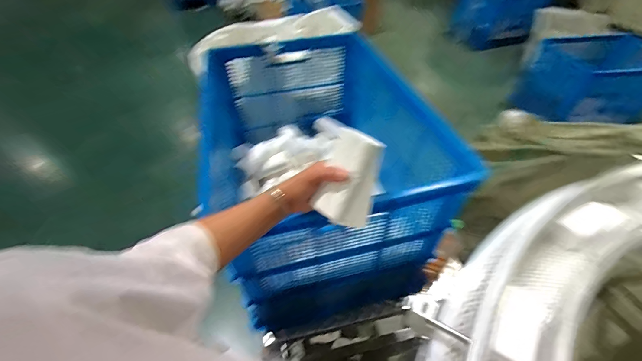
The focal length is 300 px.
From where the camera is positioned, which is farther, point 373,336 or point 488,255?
point 373,336

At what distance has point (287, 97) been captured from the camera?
1177 millimetres

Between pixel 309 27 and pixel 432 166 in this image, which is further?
pixel 309 27

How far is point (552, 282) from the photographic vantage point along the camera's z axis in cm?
59.6

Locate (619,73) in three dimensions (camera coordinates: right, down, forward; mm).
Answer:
(1991, -716, 1997)

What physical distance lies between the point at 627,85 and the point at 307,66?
226.9 cm

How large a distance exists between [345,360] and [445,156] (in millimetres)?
907

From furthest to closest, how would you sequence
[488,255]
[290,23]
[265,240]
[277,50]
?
[290,23], [277,50], [488,255], [265,240]

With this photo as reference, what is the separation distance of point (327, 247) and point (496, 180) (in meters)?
0.772

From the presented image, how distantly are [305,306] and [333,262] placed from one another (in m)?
0.213

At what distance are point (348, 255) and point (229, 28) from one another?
1.761 metres

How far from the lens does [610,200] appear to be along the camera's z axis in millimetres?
722

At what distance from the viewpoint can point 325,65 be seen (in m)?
1.121

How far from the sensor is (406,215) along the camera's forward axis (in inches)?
24.84

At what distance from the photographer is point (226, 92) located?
1.067 meters

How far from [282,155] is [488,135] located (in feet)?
2.810

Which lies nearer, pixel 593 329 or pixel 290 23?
pixel 593 329

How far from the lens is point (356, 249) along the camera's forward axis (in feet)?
2.252

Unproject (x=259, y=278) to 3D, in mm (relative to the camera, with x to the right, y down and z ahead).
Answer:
(-135, 216, 657)

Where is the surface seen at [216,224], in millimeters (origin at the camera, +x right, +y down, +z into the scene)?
(-142, 59, 406)

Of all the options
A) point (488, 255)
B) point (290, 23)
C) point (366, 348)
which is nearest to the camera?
point (488, 255)

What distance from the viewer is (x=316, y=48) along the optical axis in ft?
3.482

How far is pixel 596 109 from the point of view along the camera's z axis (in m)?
2.135
